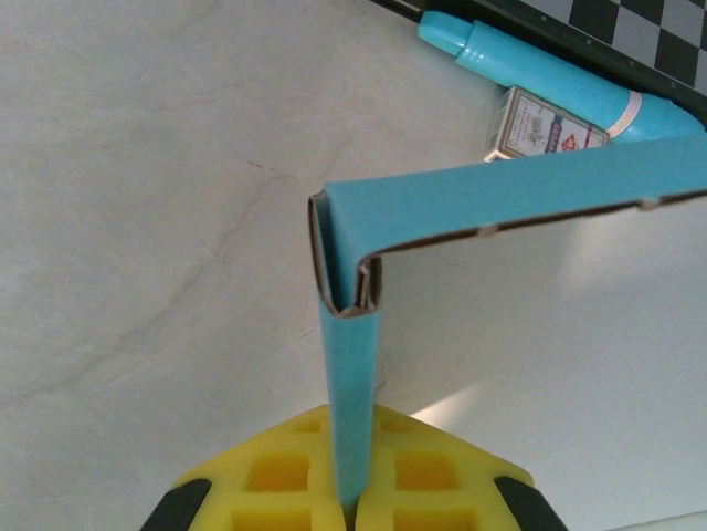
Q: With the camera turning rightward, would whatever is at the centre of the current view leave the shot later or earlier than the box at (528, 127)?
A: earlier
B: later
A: A
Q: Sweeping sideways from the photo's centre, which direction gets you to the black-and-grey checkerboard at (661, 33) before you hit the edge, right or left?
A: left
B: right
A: B
